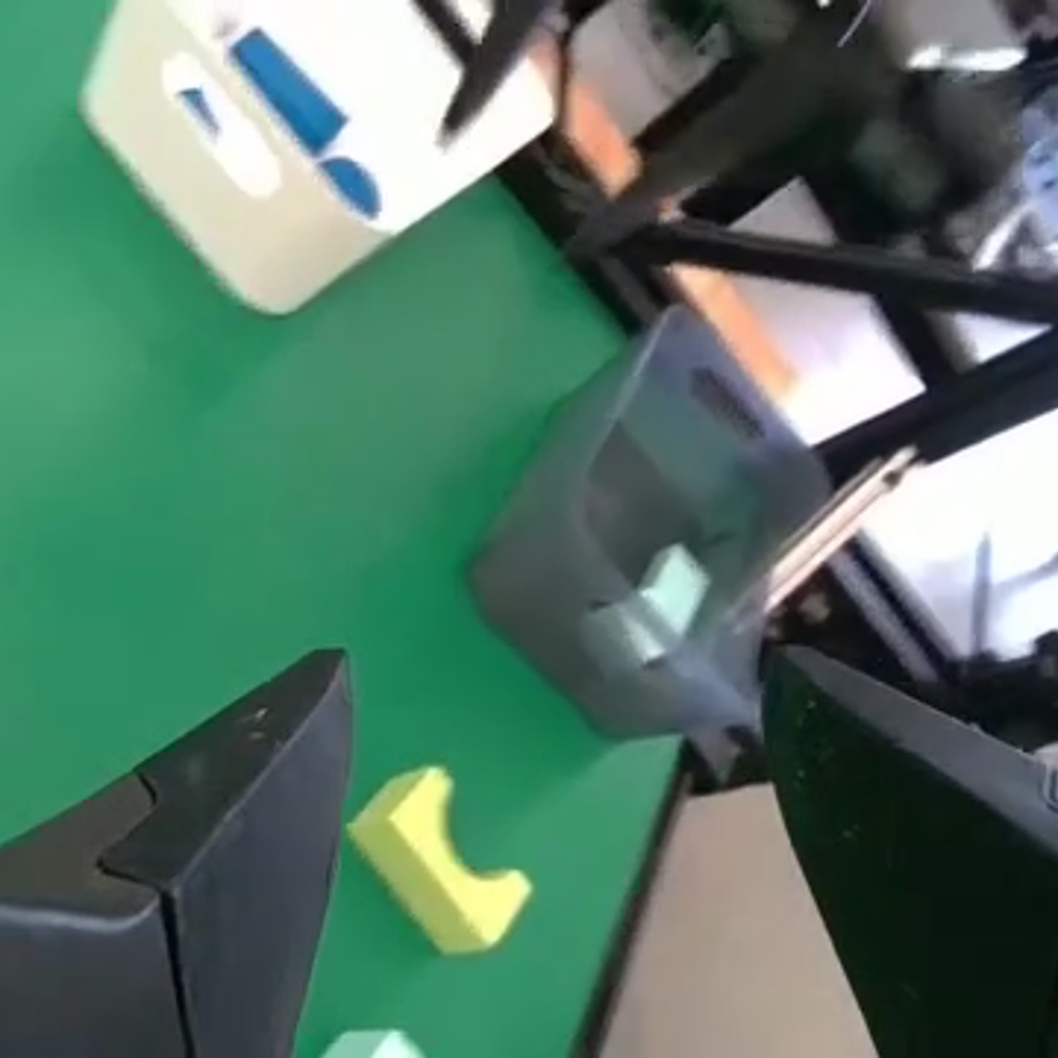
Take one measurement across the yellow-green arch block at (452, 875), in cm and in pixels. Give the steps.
Actual size ~ 6.9 cm
Opposite edges: (382, 785), (502, 938)
Size in pixels = sqrt((502 - 382)**2 + (938 - 785)**2) = 194 px
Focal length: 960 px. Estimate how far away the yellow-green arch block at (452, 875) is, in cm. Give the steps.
Distance from the camera = focal length * actual size / size in pixels = 960 * 6.9 / 194 = 34.1 cm
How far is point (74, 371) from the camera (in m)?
0.346
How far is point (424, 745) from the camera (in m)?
0.388
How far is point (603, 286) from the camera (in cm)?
59.8
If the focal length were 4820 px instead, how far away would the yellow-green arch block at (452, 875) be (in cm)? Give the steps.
Distance from the camera = focal length * actual size / size in pixels = 4820 * 6.9 / 194 = 171.4 cm
